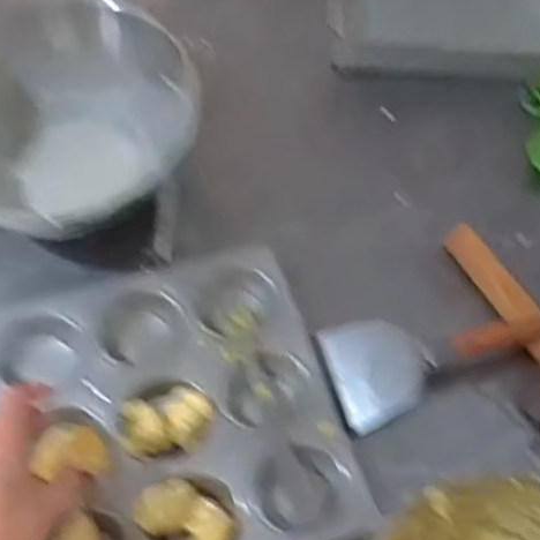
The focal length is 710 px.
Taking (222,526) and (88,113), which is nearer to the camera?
(222,526)

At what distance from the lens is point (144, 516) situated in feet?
1.580

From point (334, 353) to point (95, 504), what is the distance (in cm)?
22.6

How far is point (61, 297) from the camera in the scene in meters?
0.630

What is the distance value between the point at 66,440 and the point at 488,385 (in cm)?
34.1

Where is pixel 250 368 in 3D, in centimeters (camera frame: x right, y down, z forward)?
(-1.5, 8.0, 56.9)

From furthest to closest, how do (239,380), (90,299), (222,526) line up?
1. (90,299)
2. (239,380)
3. (222,526)

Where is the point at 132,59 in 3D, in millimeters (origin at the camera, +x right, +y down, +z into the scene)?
(-123, -186, 671)

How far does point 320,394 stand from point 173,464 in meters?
0.128

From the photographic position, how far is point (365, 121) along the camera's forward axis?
30.29 inches

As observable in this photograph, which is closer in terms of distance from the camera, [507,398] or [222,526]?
[222,526]

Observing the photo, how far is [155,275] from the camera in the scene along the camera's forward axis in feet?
2.027

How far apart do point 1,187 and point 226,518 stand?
0.378m

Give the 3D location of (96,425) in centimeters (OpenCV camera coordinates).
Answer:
(-13.2, 11.9, 53.5)

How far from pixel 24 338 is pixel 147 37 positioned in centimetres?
28.8

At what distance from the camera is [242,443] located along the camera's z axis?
20.88 inches

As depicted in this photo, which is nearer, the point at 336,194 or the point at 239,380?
the point at 239,380

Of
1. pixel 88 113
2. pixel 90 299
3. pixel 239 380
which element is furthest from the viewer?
pixel 88 113

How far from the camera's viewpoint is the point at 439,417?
554 mm

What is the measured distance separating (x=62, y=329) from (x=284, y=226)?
0.737 ft

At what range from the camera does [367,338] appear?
59.3cm

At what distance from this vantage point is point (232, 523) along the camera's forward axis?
499mm

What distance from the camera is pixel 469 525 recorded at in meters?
0.496
